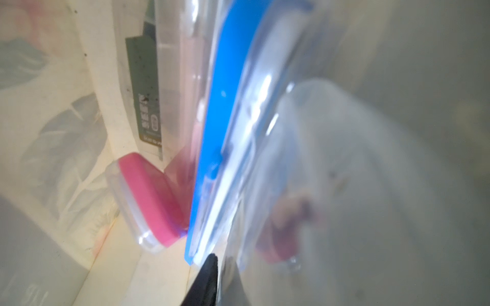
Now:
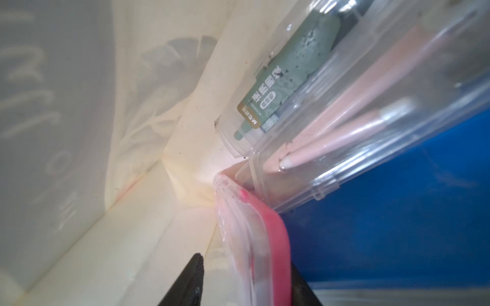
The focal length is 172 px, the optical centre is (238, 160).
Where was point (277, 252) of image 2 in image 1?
moved
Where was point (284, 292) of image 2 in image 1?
moved
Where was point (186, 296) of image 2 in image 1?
on the gripper
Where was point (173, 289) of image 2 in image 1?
on the gripper
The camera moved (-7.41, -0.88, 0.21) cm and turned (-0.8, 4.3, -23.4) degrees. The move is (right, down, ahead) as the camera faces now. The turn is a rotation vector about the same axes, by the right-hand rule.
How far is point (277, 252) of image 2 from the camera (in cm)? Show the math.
In image 1: it moved, so can't triangulate
Estimated depth ~ 7.5 cm
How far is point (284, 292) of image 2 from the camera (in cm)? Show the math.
In image 1: it moved, so can't triangulate
Estimated depth ~ 7.0 cm
